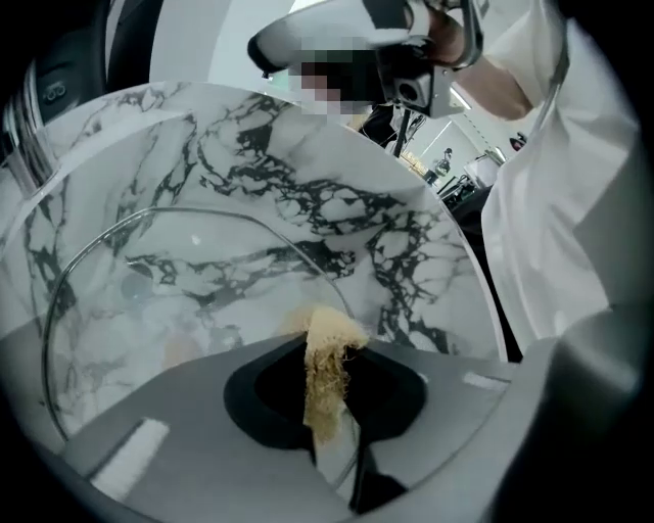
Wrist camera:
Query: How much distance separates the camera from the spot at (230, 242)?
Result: About 7.6 inches from the camera.
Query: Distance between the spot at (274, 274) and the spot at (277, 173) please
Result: It comes to 5.4 inches.
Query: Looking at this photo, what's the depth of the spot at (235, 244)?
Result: Looks like 7.7 inches.
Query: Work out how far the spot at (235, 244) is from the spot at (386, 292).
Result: Close to 8.0 inches.
